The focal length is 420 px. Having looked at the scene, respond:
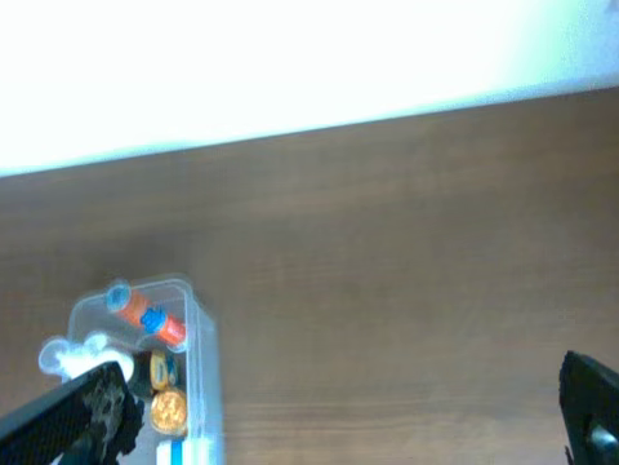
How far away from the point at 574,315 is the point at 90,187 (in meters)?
0.672

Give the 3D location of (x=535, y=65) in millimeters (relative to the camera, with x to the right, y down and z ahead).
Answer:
(306, -226, 548)

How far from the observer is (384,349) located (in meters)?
0.462

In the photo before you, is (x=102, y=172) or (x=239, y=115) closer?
(x=239, y=115)

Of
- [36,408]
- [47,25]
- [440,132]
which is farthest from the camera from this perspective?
[440,132]

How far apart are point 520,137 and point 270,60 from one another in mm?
347

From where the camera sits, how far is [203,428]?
39.8 cm

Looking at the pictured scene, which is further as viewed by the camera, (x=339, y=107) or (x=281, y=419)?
(x=339, y=107)

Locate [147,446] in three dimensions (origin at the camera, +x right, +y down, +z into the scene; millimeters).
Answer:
(-177, 234, 463)

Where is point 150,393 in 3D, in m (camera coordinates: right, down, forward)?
(-0.162, 0.164, 0.432)

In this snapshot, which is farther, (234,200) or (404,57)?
(234,200)

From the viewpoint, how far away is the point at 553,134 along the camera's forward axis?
1.779 feet

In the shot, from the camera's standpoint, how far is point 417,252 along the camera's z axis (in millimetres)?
505

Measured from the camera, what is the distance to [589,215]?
485 millimetres

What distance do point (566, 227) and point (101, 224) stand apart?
2.031 ft

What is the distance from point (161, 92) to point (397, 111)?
1.087 ft

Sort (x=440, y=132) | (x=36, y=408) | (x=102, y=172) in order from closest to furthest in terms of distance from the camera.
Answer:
(x=36, y=408) → (x=440, y=132) → (x=102, y=172)

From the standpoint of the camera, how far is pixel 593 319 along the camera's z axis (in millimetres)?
434

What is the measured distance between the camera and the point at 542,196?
507 mm

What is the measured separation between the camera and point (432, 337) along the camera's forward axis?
45.8 cm

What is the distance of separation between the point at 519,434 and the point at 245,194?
1.414 feet

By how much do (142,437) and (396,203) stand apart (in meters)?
0.404

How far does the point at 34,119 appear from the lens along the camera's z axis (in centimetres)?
60.9
